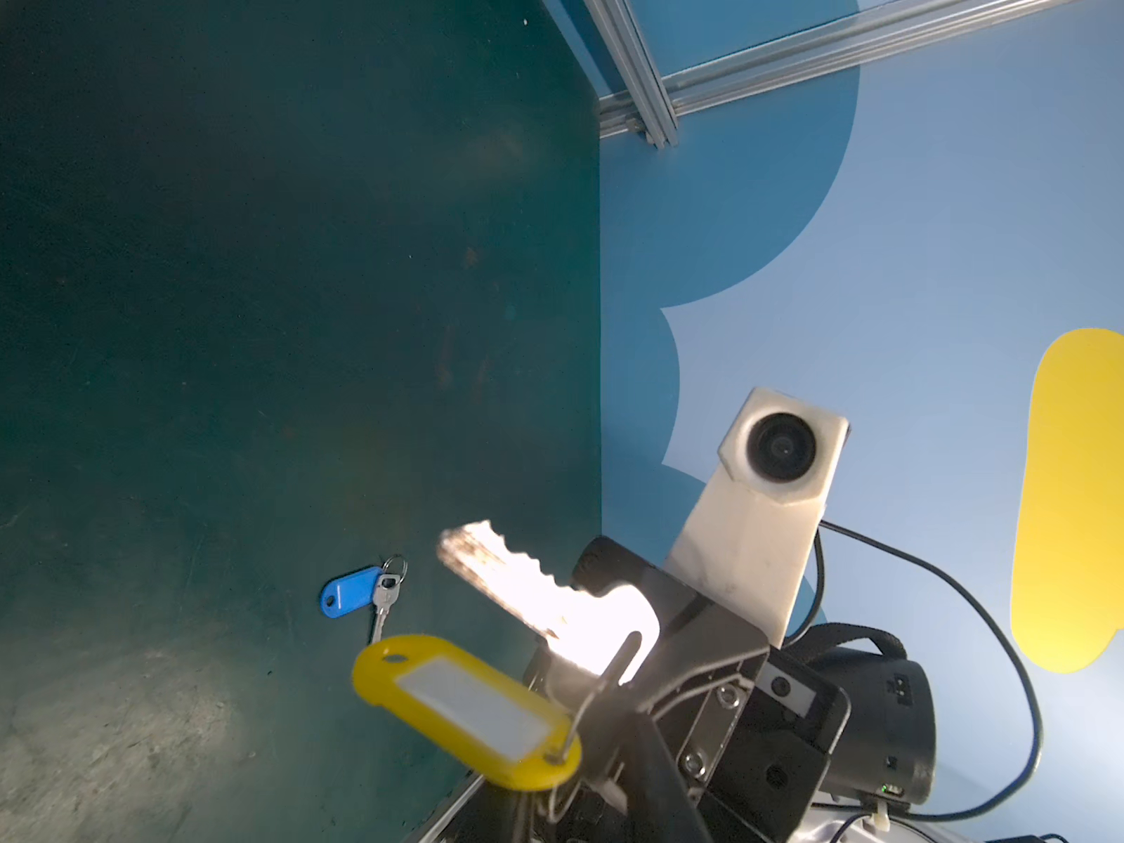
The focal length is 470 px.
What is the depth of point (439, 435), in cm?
37.4
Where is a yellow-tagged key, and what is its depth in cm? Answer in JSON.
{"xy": [480, 715], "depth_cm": 8.3}
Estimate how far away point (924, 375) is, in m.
0.566
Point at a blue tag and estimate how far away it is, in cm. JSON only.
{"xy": [348, 592], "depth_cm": 30.0}
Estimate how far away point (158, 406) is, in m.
0.209
